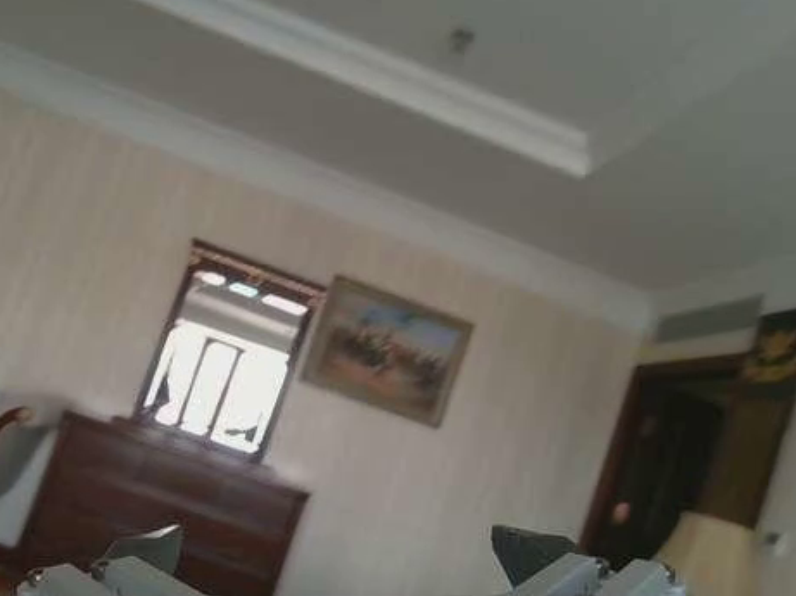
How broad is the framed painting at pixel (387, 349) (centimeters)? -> I'd put it at 80.4 centimeters.
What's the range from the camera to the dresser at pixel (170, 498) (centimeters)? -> Estimated at 294.6 centimeters.
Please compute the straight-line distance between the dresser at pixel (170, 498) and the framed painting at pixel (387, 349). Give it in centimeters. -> Best guess: 134.8 centimeters.
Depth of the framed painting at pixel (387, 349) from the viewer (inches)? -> Somewhere near 139.0 inches.
